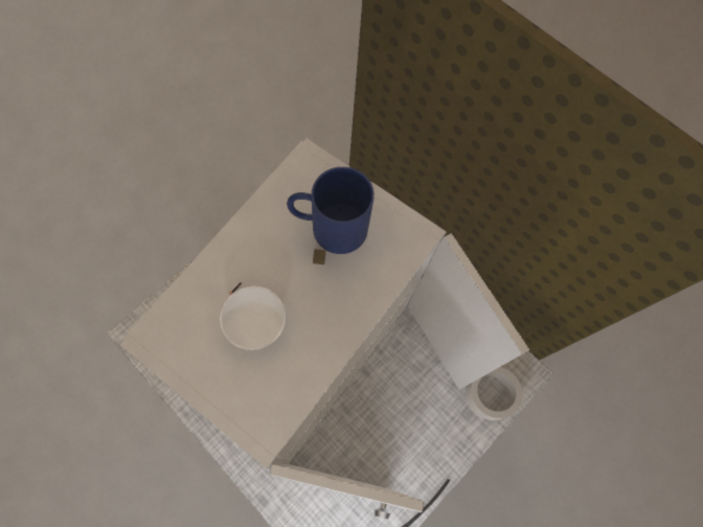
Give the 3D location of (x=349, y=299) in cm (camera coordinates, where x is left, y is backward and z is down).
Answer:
(0.3, -81.8, 5.3)

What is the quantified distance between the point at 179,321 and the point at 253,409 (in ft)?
0.545

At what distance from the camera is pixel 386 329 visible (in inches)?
46.80

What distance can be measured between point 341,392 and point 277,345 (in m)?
0.395

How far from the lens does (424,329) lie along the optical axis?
119.6 cm

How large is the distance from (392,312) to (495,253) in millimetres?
426

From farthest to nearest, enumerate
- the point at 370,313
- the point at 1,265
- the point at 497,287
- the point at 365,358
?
1. the point at 1,265
2. the point at 497,287
3. the point at 365,358
4. the point at 370,313

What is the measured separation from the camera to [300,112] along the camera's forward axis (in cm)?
231.3

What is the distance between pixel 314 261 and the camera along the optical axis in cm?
82.6

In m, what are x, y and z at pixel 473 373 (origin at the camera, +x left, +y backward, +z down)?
(-0.221, -1.037, 0.201)

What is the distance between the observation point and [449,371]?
46.15 inches

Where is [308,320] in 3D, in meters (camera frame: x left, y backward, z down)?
(0.063, -0.804, 0.082)

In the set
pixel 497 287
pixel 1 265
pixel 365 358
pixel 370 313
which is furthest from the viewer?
pixel 1 265

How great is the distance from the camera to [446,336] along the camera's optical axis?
3.538 ft

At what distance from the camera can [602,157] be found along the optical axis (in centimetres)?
87.5

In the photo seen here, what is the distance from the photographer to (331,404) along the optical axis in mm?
1131

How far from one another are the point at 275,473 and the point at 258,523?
3.954 ft

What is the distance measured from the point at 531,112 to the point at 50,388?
178.1 cm

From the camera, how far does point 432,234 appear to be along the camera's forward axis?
0.858 meters

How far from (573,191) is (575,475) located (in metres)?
1.270

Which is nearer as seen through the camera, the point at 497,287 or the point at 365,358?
the point at 365,358

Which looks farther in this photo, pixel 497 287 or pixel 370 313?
pixel 497 287
